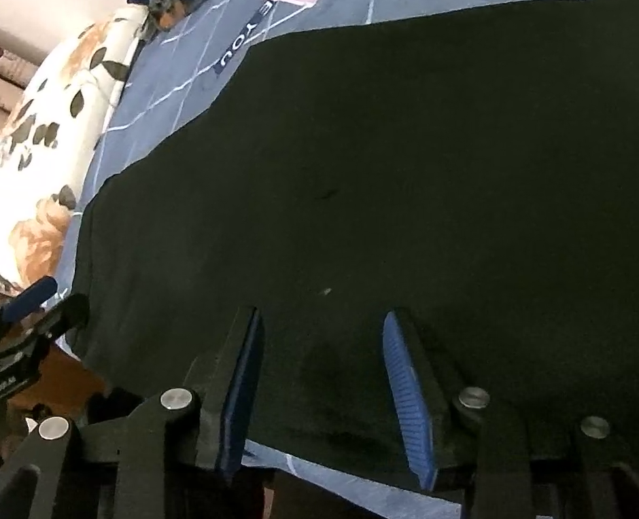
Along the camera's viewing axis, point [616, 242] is 9.4 cm out.
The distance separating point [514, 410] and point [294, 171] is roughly 14.6 cm.
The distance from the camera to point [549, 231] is 10.9 cm.
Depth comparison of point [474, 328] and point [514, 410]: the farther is point [474, 328].
